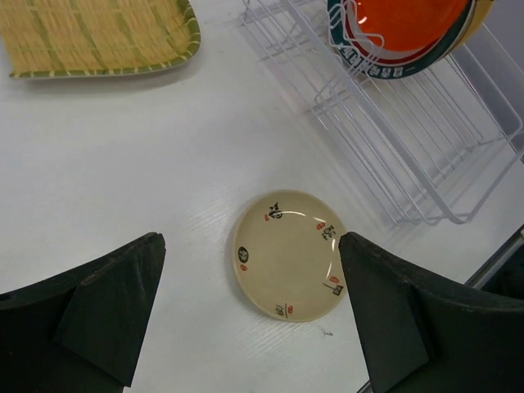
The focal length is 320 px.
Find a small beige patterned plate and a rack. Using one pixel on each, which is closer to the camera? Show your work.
Small beige patterned plate: at (286, 257), depth ≈ 37.5 cm
Rack: at (422, 141), depth ≈ 51.8 cm
Comparison: 37.5 < 51.8
Closer to the camera: small beige patterned plate
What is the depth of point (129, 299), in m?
0.11
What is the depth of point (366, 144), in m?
0.47
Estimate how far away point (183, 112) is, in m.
0.39
